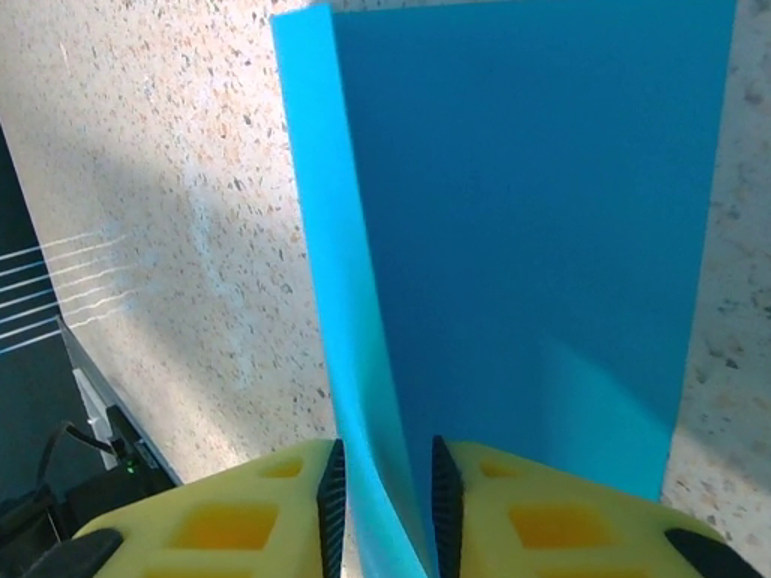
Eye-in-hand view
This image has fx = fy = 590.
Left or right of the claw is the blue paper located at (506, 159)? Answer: right
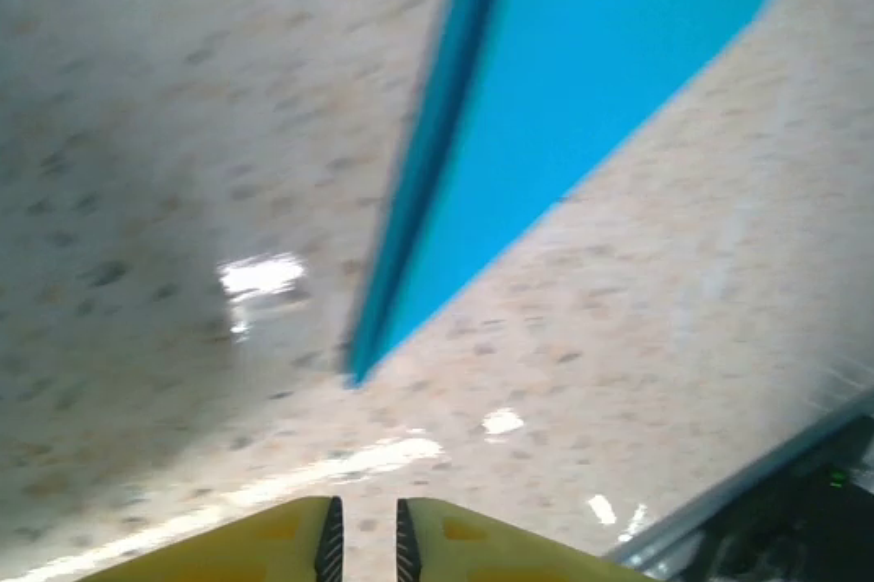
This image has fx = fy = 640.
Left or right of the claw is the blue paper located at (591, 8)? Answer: right
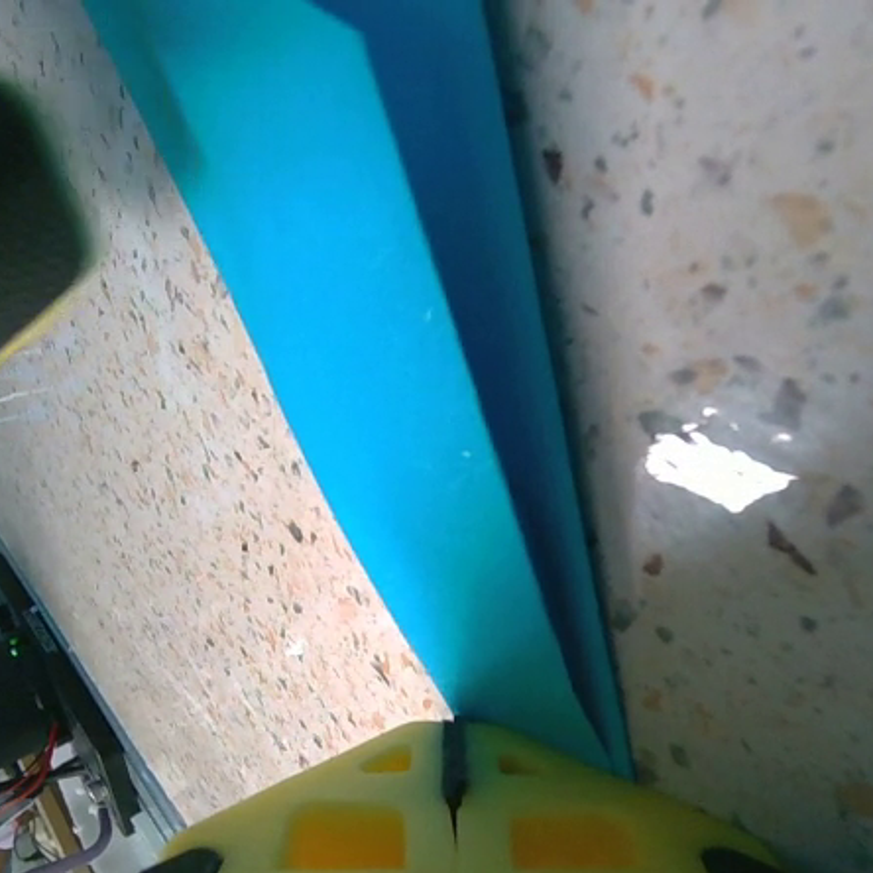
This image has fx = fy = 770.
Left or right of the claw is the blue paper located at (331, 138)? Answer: left
